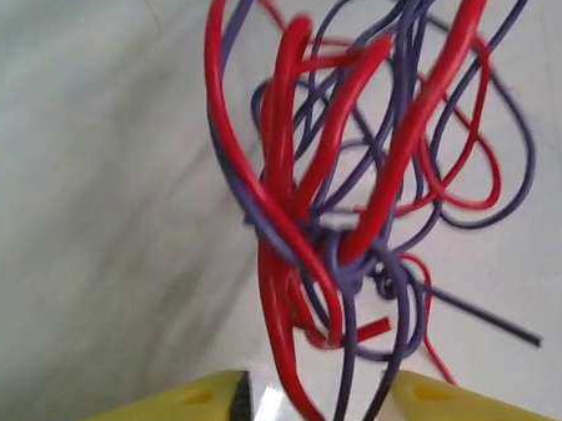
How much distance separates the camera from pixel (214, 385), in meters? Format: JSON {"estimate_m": 0.084}
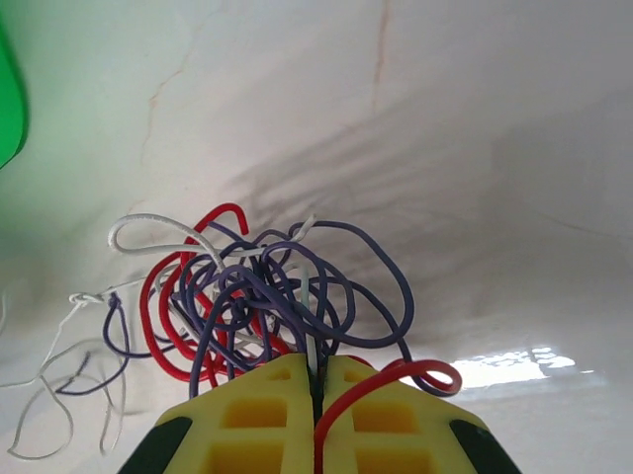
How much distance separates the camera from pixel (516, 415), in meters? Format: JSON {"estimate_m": 0.120}
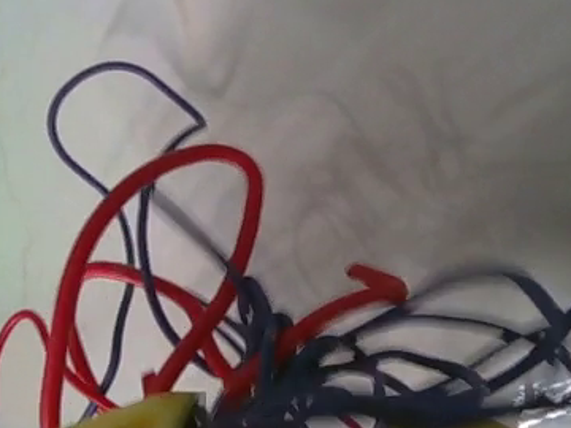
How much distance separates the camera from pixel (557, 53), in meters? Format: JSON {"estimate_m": 0.088}
